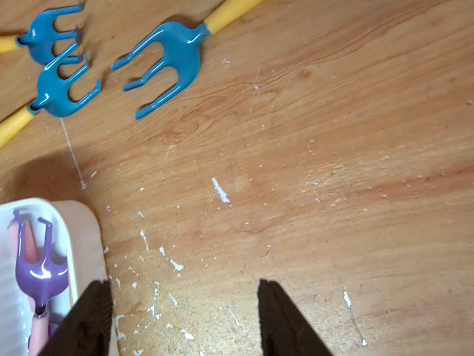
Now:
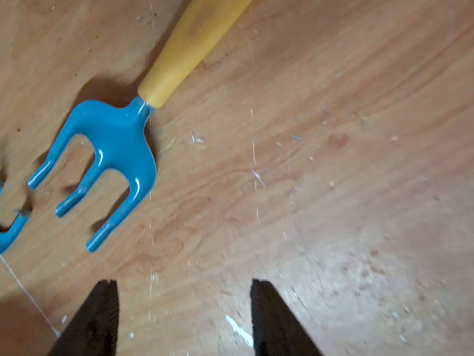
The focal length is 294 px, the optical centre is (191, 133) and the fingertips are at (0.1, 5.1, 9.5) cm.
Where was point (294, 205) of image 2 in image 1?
[272, 108]
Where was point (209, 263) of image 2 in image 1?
[212, 140]
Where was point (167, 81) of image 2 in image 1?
[223, 17]
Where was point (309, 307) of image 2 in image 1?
[266, 173]
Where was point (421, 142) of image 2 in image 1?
[346, 81]
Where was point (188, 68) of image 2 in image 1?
[238, 12]
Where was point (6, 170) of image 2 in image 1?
[92, 61]
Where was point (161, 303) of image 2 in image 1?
[171, 166]
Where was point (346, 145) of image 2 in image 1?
[309, 77]
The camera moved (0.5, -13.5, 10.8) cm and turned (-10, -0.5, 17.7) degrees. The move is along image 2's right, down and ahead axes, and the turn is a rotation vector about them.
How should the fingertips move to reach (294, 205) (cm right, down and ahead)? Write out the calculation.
Match in image 1: (272, 108)
Lens distortion: small
Corrected for the turn = (272, 108) rotated by (10, 0.5, -17.7) degrees = (258, 30)
Disparity in y = 30 - 205 = -175 px
Pixels from centre = 30 - 133 = -103 px
Depth = (focal length * move down - pixels from centre * move ahead) / disparity = (294 * (-13.5) - (-103) * 10.8) / (-175) = (-3969 - (-1112.4)) / (-175) = -2856.6 / (-175) = 16.3 cm
Right of the camera ~ 5.7 cm
Down from the camera ~ 3.7 cm
Offset = (right, down, depth) - fingertips = (5.7, 3.7, 16.3) - (0.1, 5.1, 9.5) = (5.6, -1.4, 6.8) cm
Would the fingertips close on that exact spot? no
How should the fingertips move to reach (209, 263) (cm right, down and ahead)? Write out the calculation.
Match in image 1: (212, 140)
Lens distortion: small
Corrected for the turn = (212, 140) rotated by (10, 0.5, -17.7) degrees = (208, 82)
Disparity in y = 82 - 263 = -181 px
Pixels from centre = 82 - 133 = -51 px
Depth = (focal length * move down - pixels from centre * move ahead) / disparity = (294 * (-13.5) - (-51) * 10.8) / (-181) = (-3969 - (-550.8)) / (-181) = -3418.2 / (-181) = 18.9 cm
Right of the camera ~ 1.2 cm
Down from the camera ~ 7.8 cm
Offset = (right, down, depth) - fingertips = (1.2, 7.8, 18.9) - (0.1, 5.1, 9.5) = (1.1, 2.7, 9.4) cm
Would the fingertips close on that exact spot? no
